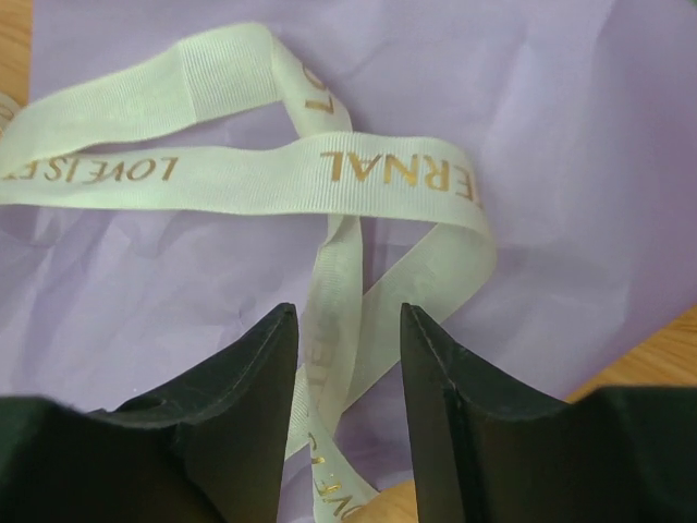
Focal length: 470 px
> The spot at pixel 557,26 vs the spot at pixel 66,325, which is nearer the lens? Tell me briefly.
The spot at pixel 557,26, it seems.
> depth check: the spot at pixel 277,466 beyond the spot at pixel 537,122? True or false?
false
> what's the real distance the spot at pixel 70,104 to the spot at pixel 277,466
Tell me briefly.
Roughly 163 mm in a straight line.
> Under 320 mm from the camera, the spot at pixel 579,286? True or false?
true
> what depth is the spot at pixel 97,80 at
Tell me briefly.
Close to 183 mm.
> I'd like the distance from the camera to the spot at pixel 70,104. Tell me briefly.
About 184 mm.
